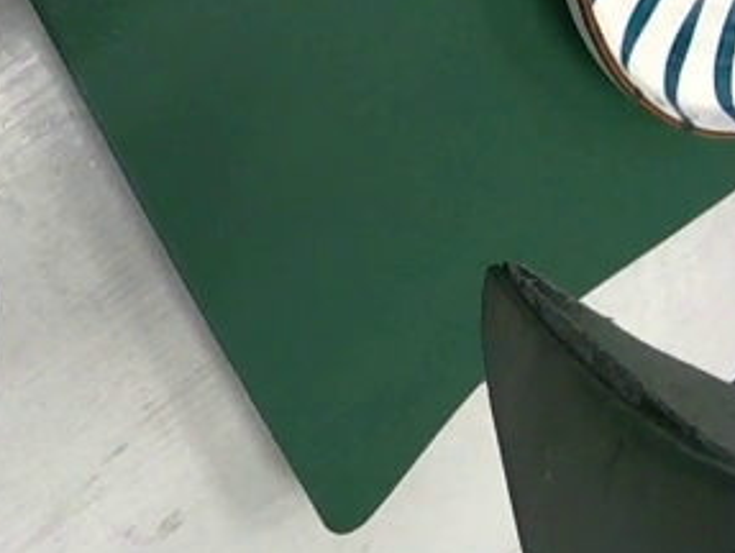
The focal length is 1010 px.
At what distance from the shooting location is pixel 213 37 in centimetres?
22.0

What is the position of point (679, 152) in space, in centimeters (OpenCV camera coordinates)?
(10.0, -4.1, 33.3)

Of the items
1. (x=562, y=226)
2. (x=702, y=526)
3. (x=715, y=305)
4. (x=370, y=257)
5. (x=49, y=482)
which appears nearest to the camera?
(x=702, y=526)

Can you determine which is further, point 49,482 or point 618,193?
point 618,193

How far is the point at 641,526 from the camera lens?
0.093 metres

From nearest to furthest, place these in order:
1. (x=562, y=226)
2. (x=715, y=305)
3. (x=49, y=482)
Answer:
1. (x=49, y=482)
2. (x=562, y=226)
3. (x=715, y=305)

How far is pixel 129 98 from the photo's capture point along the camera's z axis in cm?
21.5

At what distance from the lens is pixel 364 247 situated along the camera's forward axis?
0.275m

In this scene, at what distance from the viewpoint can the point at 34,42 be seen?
0.200 m

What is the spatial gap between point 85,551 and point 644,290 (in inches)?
8.09

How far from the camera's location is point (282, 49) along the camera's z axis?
0.760 ft

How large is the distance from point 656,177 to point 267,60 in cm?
15.6

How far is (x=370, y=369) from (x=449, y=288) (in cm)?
3.4

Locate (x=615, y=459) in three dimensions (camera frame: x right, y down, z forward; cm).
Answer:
(2.3, 1.7, 9.9)

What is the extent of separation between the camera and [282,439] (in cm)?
28.8

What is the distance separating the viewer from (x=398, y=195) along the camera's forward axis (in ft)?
0.898

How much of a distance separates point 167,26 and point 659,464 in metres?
0.157

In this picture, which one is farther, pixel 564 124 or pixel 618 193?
pixel 618 193

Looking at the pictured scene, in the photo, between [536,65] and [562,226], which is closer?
[536,65]

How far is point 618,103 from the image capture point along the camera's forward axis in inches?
12.07

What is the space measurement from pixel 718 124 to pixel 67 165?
0.197 meters

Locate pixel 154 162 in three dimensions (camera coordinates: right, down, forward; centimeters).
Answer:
(-4.9, -2.6, 22.6)
